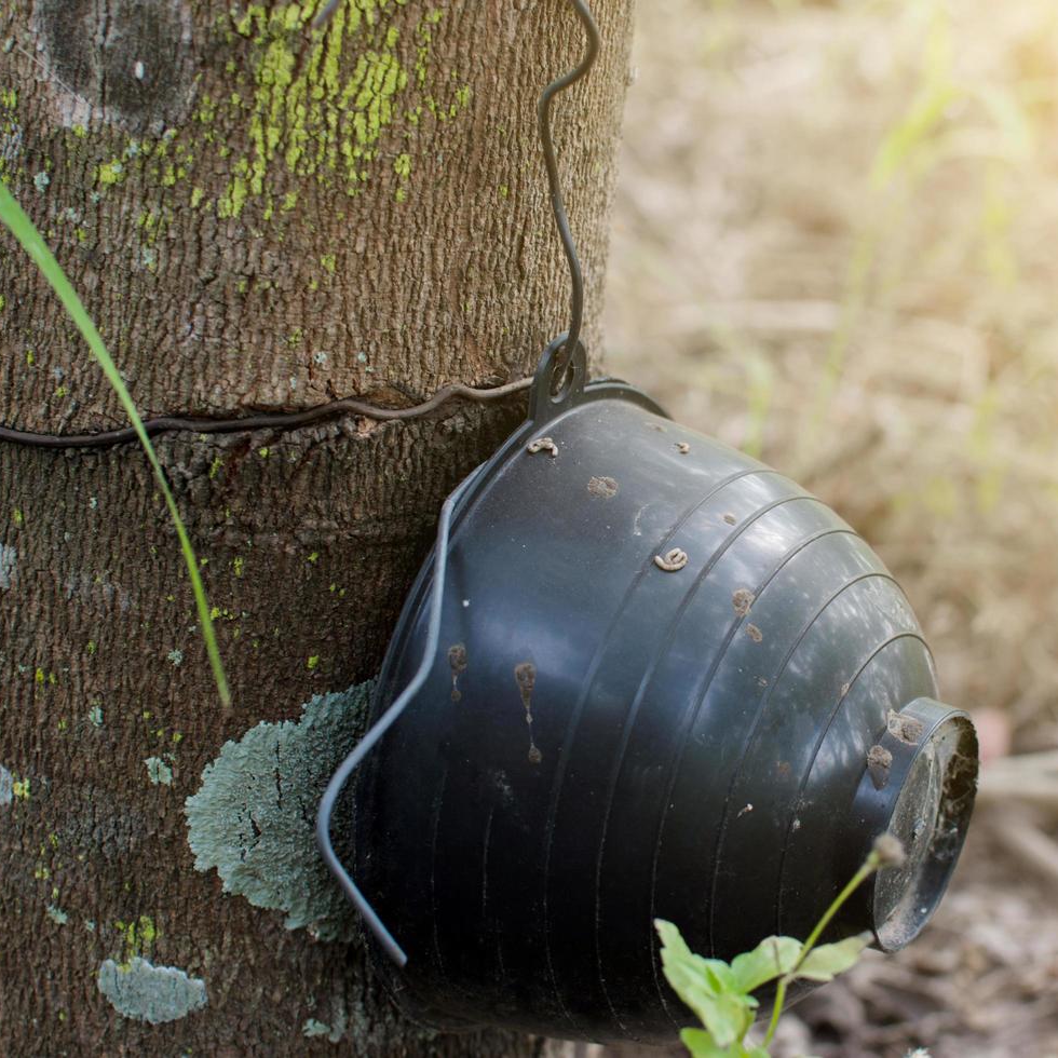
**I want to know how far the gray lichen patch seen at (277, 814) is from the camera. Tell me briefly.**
Estimated at 46.3 cm.

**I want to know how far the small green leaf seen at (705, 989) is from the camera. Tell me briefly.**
Estimated at 38.4 cm.

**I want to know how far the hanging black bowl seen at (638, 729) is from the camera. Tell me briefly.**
Estimated at 42.1 cm.

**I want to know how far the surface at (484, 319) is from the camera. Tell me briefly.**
Estimated at 46.6 cm.

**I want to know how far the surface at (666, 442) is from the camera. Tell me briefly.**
Estimated at 46.7 cm.

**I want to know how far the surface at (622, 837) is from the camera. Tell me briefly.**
Estimated at 42.1 cm.

